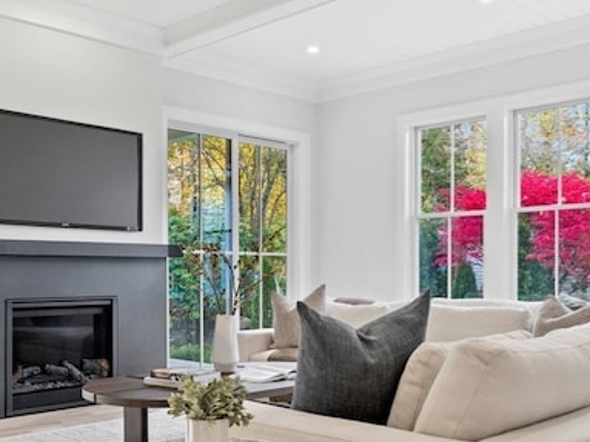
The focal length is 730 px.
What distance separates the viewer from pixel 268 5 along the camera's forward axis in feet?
15.9

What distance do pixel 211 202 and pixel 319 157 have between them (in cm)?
136

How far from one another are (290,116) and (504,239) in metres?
2.34

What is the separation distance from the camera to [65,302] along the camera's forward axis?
4.98 m

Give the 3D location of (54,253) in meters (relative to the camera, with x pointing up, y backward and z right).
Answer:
(-0.22, -4.84, -1.62)

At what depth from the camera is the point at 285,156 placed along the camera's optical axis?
23.4 ft

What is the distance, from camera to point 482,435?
1838 millimetres

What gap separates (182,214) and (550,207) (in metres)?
2.95

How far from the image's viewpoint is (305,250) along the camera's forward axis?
7.05 metres

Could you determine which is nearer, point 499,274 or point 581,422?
point 581,422

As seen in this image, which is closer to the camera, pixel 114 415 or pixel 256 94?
pixel 114 415

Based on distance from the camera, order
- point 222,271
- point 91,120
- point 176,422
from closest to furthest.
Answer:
1. point 176,422
2. point 91,120
3. point 222,271

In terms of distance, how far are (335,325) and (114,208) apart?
11.9ft

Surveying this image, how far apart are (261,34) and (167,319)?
2.34 m

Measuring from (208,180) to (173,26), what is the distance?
1.40 metres

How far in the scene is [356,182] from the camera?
271 inches

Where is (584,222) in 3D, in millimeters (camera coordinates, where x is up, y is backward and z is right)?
(-17, -5532, 2149)

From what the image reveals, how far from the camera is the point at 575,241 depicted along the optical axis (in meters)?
5.57

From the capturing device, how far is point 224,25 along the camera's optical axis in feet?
16.9

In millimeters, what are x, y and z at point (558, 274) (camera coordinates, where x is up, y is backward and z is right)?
(-415, -5627, 2002)

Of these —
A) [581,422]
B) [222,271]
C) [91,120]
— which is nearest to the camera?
[581,422]

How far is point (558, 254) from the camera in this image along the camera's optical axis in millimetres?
5650
